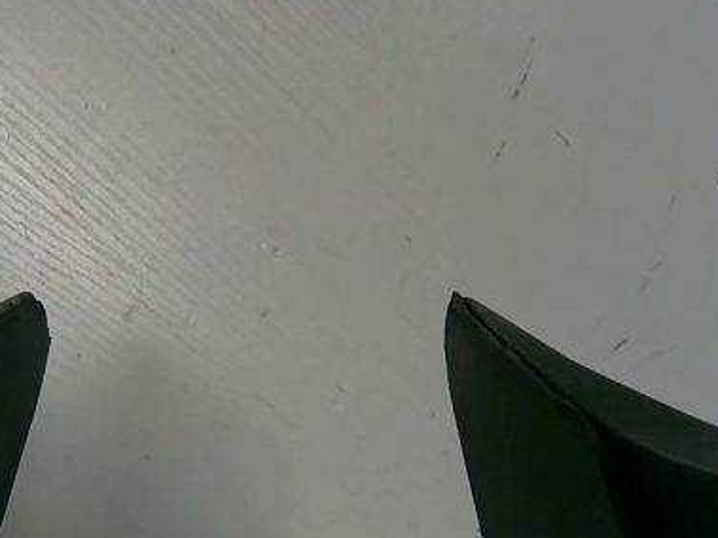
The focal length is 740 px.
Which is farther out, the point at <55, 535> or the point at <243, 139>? Farther: the point at <243, 139>
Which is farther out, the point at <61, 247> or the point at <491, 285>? Farther: the point at <491, 285>
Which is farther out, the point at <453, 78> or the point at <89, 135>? Farther: the point at <453, 78>
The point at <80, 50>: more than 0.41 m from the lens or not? No
